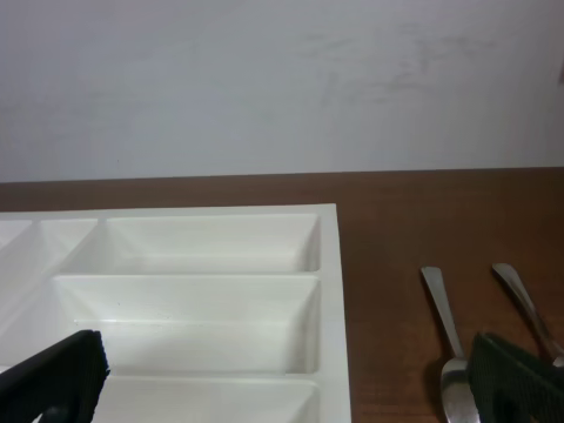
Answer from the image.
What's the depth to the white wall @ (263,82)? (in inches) About 22.2 in.
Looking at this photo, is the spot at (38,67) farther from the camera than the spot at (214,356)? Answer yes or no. Yes.
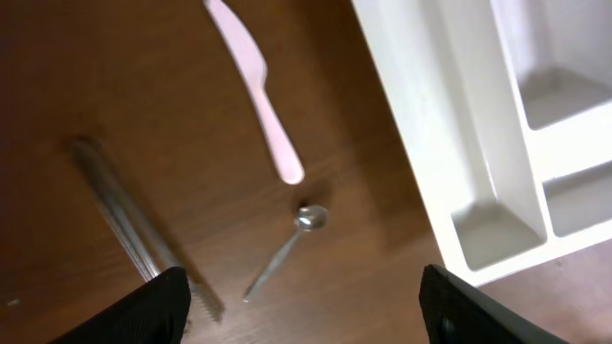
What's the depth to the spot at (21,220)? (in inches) About 12.2 in.
